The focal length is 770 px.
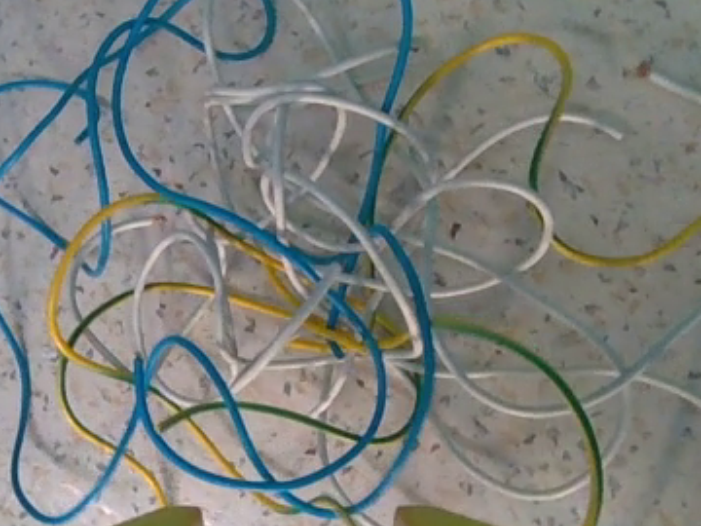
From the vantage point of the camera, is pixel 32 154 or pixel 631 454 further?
pixel 32 154

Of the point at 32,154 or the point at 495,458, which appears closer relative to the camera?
the point at 495,458

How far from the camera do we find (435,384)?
0.170 m

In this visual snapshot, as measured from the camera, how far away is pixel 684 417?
0.159 meters

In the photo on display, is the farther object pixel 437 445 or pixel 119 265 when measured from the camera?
pixel 119 265

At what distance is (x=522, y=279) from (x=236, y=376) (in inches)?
2.74

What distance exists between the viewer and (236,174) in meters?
0.186

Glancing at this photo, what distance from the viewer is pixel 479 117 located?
0.571ft

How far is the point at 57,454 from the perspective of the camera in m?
0.189

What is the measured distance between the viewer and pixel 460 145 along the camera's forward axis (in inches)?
6.87

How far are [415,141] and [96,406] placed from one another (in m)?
0.102

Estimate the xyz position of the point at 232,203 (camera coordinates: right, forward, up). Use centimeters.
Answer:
(-2.9, 18.5, 1.5)

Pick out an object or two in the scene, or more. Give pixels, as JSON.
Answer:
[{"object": "cables", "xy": [324, 277]}]

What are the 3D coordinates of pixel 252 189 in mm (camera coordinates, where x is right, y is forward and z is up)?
(-24, 185, 18)

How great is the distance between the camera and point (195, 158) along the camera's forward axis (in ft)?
0.620

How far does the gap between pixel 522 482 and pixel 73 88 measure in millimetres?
149

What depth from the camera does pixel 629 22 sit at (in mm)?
169

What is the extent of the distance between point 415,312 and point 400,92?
51 mm
